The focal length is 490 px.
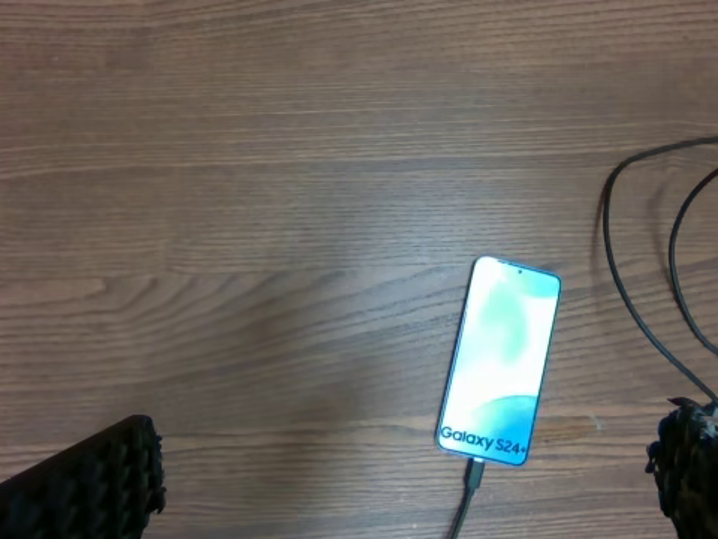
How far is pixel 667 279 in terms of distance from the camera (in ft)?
1.325

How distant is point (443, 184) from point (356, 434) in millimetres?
216

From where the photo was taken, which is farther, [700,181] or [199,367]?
[700,181]

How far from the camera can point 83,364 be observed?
0.386m

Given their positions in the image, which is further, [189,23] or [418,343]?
[189,23]

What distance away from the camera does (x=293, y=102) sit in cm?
41.4

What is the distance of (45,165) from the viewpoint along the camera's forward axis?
1.323ft

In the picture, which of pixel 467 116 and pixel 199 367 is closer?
pixel 199 367

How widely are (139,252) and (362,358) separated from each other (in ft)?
0.641

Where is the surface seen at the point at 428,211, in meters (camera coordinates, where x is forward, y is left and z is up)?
(0.406, -0.059, 0.048)

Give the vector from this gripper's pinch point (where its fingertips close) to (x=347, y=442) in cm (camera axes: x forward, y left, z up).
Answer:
(28.9, 1.4, -10.2)

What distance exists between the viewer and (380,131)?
1.354 feet

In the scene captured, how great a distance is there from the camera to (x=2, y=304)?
39.0 cm

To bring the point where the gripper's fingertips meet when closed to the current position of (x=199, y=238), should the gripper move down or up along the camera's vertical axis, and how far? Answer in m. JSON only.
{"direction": "up", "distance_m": 0.058}

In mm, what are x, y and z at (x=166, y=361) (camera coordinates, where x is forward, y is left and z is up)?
(388, 148, -71)

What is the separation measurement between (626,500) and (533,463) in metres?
0.085

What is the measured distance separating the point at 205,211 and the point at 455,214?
8.05 inches

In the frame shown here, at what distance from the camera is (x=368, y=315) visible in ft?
1.296

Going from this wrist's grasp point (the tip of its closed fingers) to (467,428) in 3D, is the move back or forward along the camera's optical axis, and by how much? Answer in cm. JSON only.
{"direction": "forward", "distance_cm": 28.4}

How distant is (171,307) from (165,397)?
6.9cm

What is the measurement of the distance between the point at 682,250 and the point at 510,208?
0.160 m

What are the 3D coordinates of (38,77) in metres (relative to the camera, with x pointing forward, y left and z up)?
(0.411, 0.259, 0.156)

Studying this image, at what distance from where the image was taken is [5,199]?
399 mm

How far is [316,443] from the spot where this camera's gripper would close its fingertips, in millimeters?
308

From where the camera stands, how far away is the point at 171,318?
39.1 cm
